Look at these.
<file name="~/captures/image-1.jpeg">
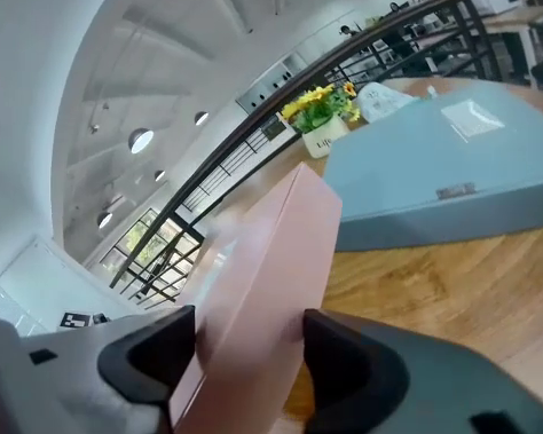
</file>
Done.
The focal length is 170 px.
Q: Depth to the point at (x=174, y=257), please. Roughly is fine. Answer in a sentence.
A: The camera is 654 centimeters from the point at (x=174, y=257).
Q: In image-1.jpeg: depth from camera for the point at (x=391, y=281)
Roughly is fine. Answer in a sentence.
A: The depth is 16 centimeters.
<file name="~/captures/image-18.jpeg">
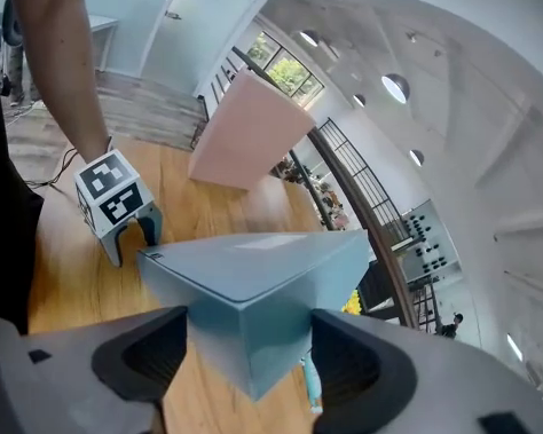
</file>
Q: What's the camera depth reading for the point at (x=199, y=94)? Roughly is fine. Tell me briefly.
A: Maybe 233 centimeters.
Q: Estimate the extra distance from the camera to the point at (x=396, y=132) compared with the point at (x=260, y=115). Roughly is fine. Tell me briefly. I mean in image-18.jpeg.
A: Around 472 centimeters, I think.
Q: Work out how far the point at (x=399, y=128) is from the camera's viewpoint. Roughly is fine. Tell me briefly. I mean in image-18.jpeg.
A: Maybe 496 centimeters.
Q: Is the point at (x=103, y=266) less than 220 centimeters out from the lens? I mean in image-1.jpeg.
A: no
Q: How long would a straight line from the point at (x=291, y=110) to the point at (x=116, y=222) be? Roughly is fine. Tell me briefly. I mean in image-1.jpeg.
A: Estimated: 634 centimeters.
